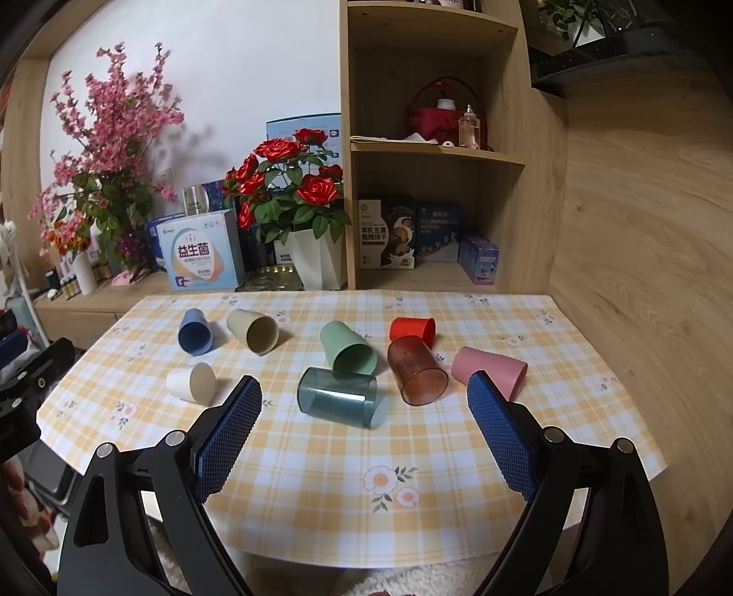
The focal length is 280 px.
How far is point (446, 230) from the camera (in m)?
0.883
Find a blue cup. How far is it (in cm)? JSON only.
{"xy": [194, 333], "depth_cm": 50.1}
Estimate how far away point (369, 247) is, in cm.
85.1
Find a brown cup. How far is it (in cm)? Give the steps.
Location: (421, 377)
Opposite edges: (395, 378), (436, 362)
Apparent span = sqrt((436 - 395)^2 + (378 - 362)^2) = 44 px
Actual span ≈ 5.9 cm
Distance from the camera = focal length * actual span / apparent span = 280 * 5.9 / 44 = 37.5 cm
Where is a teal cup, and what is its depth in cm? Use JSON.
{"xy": [344, 398], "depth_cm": 32.4}
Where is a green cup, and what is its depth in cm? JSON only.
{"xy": [360, 361], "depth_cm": 44.6}
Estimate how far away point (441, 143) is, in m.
0.671
